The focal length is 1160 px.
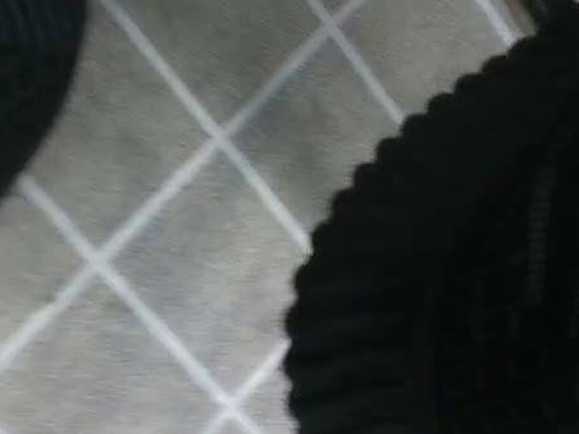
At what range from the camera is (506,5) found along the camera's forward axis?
0.310 metres

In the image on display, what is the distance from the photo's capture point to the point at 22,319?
9.61 inches

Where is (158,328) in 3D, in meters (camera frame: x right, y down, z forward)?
(-0.029, 0.025, 0.260)

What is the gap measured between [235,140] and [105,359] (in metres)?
0.058

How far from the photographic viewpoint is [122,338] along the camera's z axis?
0.255m

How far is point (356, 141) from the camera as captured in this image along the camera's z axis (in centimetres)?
28.6

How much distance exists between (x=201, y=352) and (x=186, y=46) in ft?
0.228

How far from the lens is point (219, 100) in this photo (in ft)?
0.877

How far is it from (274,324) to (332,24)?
7.4 centimetres

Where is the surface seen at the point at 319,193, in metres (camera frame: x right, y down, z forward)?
(0.007, -0.006, 0.281)

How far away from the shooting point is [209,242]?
26.6cm

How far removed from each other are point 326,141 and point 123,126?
52 millimetres

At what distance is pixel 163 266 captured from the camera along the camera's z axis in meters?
0.260

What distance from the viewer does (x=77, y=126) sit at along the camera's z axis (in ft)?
0.821

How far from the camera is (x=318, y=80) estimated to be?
28.1 cm

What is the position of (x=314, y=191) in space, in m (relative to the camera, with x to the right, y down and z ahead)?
(0.006, -0.006, 0.280)
